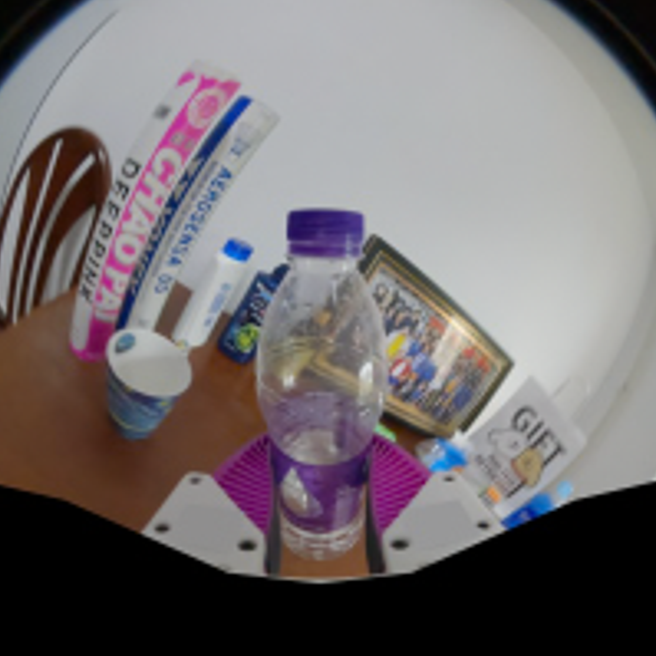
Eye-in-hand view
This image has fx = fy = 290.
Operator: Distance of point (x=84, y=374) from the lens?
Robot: Approx. 261 millimetres.
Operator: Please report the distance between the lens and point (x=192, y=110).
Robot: Approx. 187 millimetres.
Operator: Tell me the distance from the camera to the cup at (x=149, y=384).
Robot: Approx. 276 millimetres.
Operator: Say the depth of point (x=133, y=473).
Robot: Approx. 223 millimetres.
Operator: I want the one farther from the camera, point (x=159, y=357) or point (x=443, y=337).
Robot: Point (x=443, y=337).
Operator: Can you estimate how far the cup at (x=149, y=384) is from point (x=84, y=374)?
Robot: Approx. 110 millimetres.
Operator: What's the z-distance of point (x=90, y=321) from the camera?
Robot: Approx. 256 millimetres.
